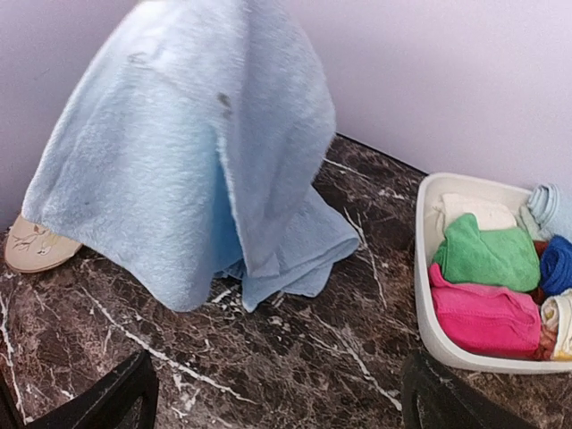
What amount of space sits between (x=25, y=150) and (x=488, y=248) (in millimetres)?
779

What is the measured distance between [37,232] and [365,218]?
54.1cm

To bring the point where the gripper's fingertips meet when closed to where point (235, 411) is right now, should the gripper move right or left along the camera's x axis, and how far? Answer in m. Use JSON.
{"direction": "left", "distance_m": 0.043}

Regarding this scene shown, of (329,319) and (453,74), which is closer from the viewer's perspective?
(329,319)

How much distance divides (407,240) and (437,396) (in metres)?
0.371

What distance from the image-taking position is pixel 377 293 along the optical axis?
35.7 cm

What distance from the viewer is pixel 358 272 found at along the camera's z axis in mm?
378

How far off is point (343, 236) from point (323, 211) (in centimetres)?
4.9

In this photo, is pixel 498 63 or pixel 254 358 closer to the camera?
pixel 254 358

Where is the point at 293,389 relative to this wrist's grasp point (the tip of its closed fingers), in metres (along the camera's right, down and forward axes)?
(0.016, 0.128, 0.188)

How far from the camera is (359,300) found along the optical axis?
1.153 ft

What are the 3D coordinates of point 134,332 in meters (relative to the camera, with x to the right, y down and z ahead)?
(-0.171, 0.140, 0.320)

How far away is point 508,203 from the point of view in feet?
1.248

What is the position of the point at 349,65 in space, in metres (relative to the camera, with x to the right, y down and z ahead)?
(0.134, -0.278, 0.513)

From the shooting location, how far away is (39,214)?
131 millimetres

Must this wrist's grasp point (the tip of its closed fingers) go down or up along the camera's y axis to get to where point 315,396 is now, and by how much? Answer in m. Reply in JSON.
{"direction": "down", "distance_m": 0.134}

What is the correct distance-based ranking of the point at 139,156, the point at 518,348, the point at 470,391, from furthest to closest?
the point at 518,348 > the point at 139,156 > the point at 470,391

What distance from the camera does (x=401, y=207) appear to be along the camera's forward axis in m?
0.457

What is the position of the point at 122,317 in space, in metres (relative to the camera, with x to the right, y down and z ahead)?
(-0.192, 0.127, 0.333)

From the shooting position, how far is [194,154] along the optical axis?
0.123 metres

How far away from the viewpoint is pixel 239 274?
0.369 m

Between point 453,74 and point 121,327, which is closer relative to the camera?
point 121,327

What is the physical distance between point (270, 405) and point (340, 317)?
0.419 feet

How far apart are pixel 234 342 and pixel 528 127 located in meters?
0.519

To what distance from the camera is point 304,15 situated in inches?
19.85

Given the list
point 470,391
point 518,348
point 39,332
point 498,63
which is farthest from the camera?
point 498,63

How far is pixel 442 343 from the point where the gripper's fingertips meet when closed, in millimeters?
213
